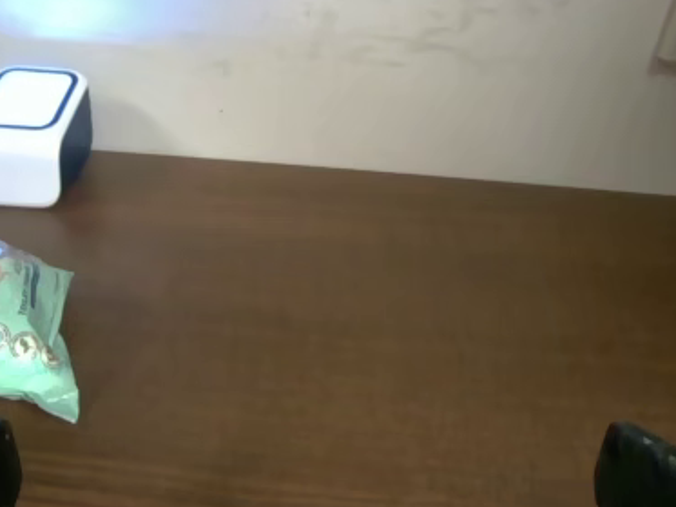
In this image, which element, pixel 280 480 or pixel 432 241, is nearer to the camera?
pixel 280 480

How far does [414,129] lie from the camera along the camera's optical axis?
0.61m

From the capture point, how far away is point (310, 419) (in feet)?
1.07

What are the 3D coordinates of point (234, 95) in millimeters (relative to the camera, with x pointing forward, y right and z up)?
(586, -105, 161)

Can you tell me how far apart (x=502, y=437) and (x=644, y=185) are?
17.03 inches

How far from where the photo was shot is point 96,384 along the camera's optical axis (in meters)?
0.33

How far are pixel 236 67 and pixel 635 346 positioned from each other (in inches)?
16.63

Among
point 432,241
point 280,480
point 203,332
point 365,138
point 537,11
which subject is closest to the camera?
point 280,480

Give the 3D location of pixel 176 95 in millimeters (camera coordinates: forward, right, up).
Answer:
(585, -165, 161)

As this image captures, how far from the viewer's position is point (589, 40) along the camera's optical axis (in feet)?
1.85

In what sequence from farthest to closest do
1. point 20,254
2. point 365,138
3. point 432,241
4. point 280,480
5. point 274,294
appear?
1. point 365,138
2. point 432,241
3. point 274,294
4. point 20,254
5. point 280,480

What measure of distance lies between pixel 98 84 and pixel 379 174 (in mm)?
303

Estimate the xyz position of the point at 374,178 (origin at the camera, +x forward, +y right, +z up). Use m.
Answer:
(0.612, 0.037, 0.078)

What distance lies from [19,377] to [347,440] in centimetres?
17.2

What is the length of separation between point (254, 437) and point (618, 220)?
44.2 cm

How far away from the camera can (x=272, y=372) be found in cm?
35.2

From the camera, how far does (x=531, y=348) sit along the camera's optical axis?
39.9 centimetres

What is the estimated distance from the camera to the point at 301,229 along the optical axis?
506mm

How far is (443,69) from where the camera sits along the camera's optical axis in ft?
1.89

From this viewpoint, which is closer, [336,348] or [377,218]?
[336,348]

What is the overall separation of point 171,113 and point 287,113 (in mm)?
120

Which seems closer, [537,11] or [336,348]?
[336,348]

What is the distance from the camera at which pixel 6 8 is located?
1.762ft
